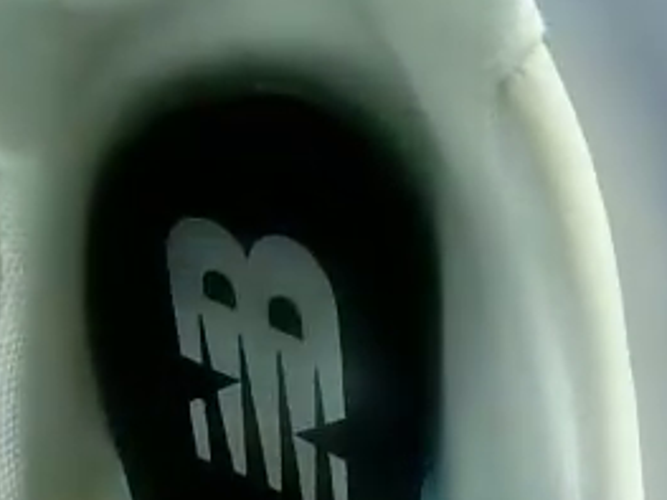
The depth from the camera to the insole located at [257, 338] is 92 millimetres.
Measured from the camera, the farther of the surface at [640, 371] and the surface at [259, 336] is the surface at [640, 371].
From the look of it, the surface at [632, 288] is 142 millimetres from the camera.
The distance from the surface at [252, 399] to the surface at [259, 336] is 12 millimetres.
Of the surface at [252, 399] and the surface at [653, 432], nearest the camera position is the surface at [252, 399].
